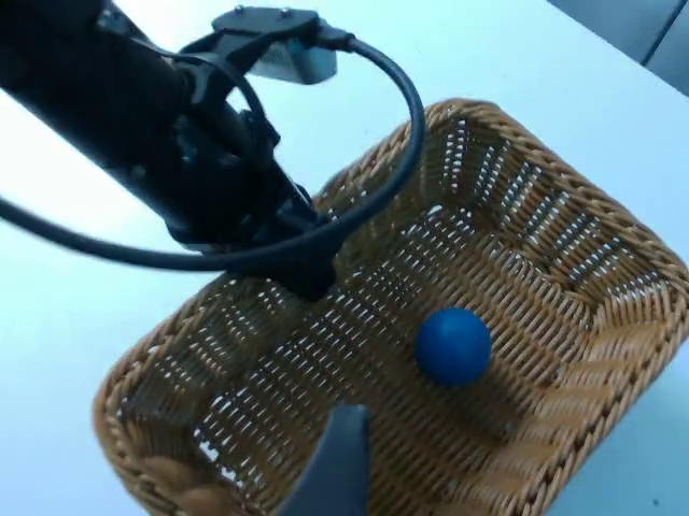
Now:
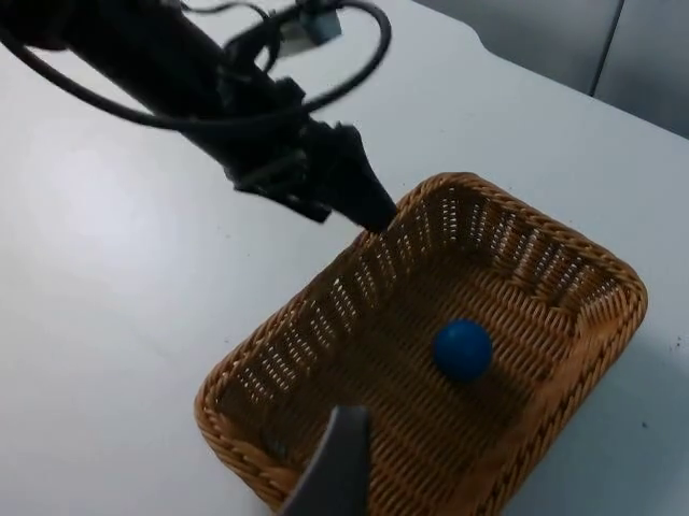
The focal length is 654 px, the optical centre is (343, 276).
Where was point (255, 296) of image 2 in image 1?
hidden
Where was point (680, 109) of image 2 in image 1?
out of view
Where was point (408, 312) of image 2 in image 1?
[392, 282]
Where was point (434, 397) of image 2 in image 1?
[413, 398]
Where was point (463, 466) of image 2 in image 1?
[440, 489]
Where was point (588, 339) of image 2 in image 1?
[612, 342]
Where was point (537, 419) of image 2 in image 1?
[539, 457]
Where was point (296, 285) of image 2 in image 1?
hidden
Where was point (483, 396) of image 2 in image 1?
[473, 401]
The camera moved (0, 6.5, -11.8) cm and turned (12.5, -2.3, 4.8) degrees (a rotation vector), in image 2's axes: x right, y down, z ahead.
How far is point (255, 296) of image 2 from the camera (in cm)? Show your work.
Match in image 1: hidden, so can't triangulate
Depth by eye ~ 56.4 cm
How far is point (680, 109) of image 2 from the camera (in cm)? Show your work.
Match in image 1: out of view, so can't triangulate
Depth by eye ~ 70.3 cm
